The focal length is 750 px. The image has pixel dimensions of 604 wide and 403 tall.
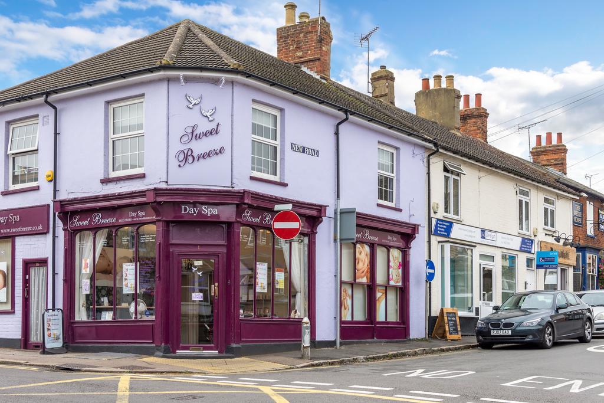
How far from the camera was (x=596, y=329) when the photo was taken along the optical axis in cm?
2370

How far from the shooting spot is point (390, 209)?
2164 centimetres

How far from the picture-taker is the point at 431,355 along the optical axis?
1862 cm

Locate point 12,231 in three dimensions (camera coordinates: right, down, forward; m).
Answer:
(-7.27, 0.76, 18.78)

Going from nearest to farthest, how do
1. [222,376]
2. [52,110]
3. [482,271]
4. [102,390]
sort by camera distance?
[102,390]
[222,376]
[52,110]
[482,271]

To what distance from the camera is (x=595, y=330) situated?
2372 cm

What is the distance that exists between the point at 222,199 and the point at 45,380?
569 centimetres

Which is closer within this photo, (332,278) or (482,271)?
(332,278)

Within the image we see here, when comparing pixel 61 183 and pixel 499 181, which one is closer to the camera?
pixel 61 183

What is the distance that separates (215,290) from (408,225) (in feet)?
25.7

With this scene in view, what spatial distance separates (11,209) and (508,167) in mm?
17606

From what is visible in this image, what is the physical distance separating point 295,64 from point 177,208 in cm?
1110

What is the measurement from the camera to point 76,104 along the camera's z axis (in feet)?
58.3

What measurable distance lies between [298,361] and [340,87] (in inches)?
520

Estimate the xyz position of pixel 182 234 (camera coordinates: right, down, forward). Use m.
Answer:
(-2.56, 0.71, 16.05)

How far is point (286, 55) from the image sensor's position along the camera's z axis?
26188mm

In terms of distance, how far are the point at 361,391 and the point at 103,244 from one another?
8624 millimetres

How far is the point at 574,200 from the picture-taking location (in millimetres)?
34812

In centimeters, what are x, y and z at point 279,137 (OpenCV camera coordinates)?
(-53, -153, 1797)

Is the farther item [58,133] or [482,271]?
[482,271]

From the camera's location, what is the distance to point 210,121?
16.3 m

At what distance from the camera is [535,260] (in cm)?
3025

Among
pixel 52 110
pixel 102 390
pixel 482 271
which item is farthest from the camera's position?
pixel 482 271
